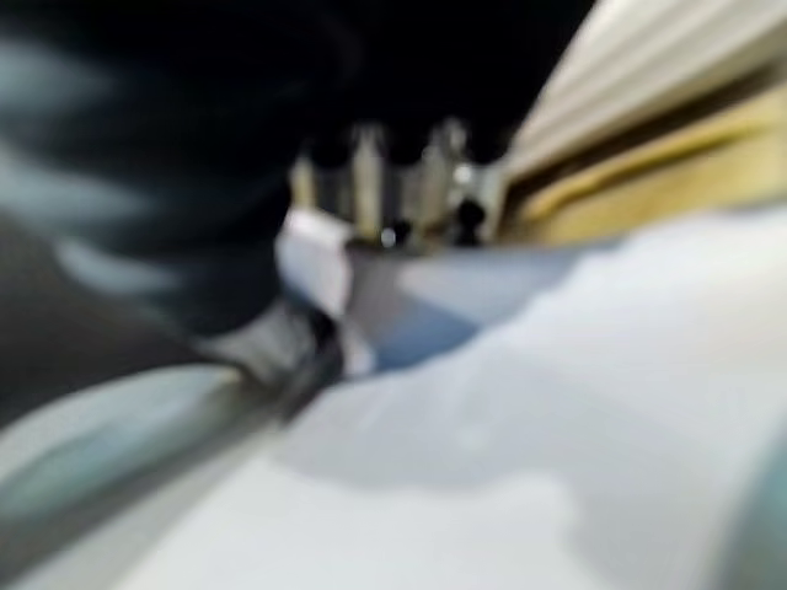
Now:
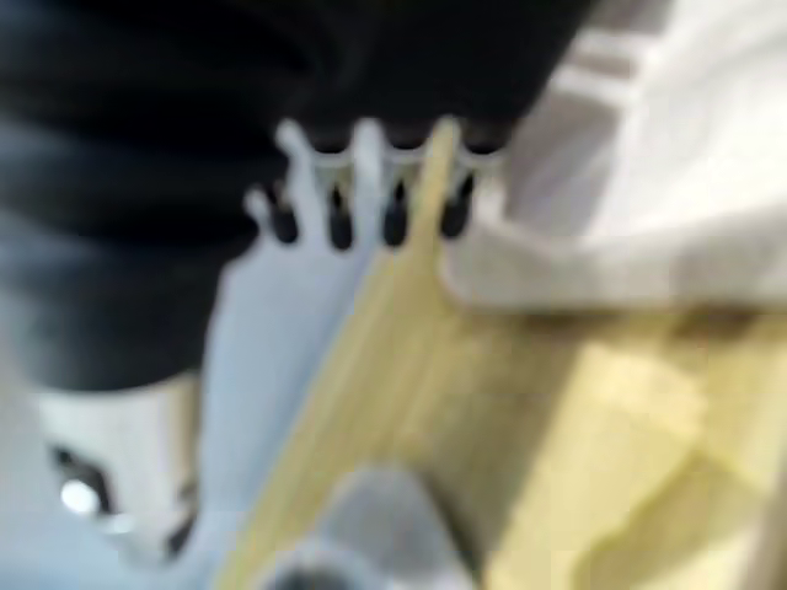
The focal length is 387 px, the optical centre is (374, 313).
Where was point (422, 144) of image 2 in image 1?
on the gripper
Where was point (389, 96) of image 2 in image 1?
on the gripper
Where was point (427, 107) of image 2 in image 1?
on the gripper
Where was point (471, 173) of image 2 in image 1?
on the gripper
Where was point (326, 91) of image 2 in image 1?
on the gripper
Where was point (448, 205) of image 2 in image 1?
on the gripper
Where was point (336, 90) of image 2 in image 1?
on the gripper
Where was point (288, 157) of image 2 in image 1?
on the gripper
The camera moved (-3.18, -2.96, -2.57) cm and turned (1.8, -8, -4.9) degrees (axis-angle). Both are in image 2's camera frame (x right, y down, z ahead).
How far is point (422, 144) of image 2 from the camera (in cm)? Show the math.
In image 1: it moves with the camera, so can't triangulate
Depth by eye ≈ 10.9 cm
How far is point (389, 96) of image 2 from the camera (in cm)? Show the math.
In image 1: it moves with the camera, so can't triangulate
Depth by eye ≈ 7.1 cm
